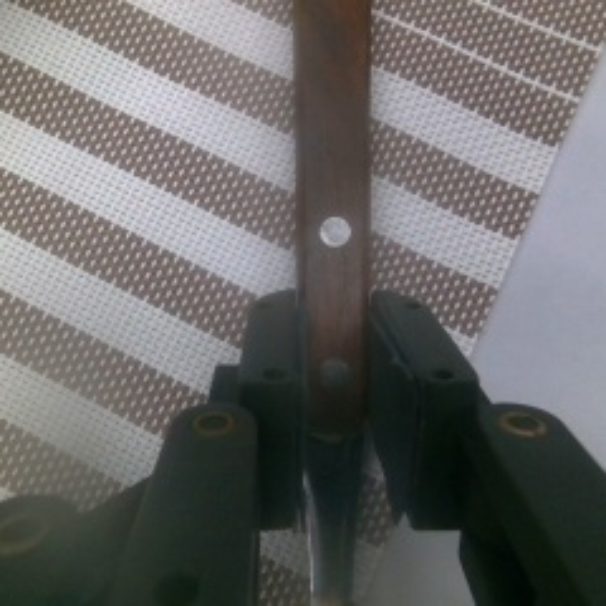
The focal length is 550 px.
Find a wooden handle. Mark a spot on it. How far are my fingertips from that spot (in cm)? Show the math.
Where the fingertips would meet: pixel (327, 334), depth ≈ 11.2 cm
Wooden handle: pixel (342, 213), depth ≈ 8.7 cm
Forward = object depth - fingertip depth = 8.7 - 11.2 = -2.5 cm
Right of the fingertips ≈ 0.0 cm
Down from the fingertips ≈ -2.1 cm
Distance = sqrt(forward^2 + right^2 + down^2) = sqrt((-2.5)^2 + 0.0^2 + (-2.1)^2) = 3.3 cm
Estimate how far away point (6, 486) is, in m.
0.107
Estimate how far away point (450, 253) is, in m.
0.113
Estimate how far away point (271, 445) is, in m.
0.072
